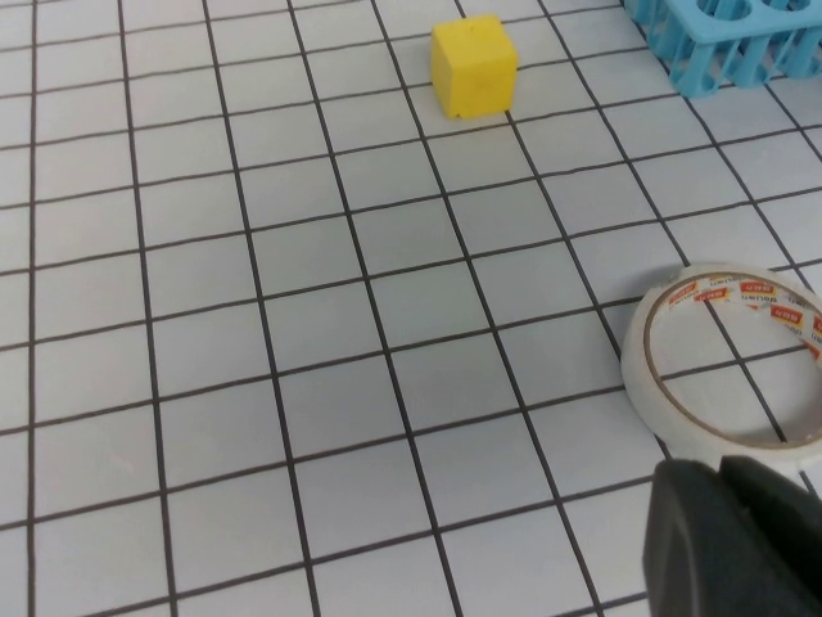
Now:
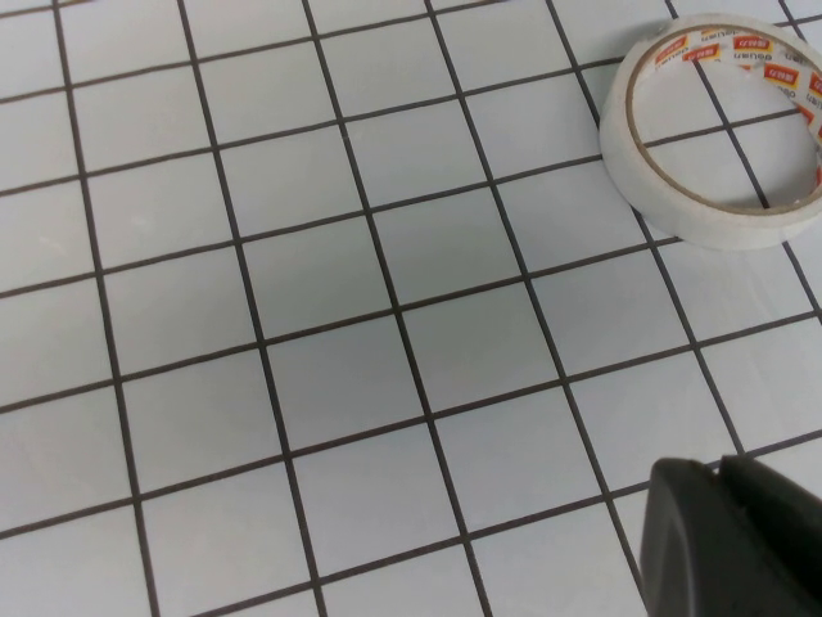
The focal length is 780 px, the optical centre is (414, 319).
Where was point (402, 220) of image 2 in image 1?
[441, 443]
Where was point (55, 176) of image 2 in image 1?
[133, 401]
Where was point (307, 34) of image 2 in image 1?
[359, 275]
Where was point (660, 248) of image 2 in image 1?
hidden
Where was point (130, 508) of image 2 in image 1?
out of view
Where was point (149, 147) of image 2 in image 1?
[216, 374]
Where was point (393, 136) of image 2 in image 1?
[433, 365]
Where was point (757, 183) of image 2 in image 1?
[772, 416]
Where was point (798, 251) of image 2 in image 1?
[814, 480]
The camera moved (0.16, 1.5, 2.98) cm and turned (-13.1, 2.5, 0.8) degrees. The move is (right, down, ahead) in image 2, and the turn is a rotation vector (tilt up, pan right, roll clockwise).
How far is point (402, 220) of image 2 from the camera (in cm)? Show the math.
Match in image 1: (441, 443)
Lens distortion: small
Corrected for the turn = (441, 443) rotated by (13.1, -2.5, -0.8) degrees = (407, 263)
Disparity in y = 263 - 220 = 43 px
Pixels from centre = 263 - 319 = -56 px
Depth = (focal length * move down - pixels from centre * move ahead) / disparity = (780 * 1.5 - (-56) * 2.98) / 43 = (1170 - (-166.88)) / 43 = 1336.88 / 43 = 31.1 cm
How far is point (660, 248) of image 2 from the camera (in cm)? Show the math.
Match in image 1: hidden, so can't triangulate
Estimated depth ≈ 30.5 cm
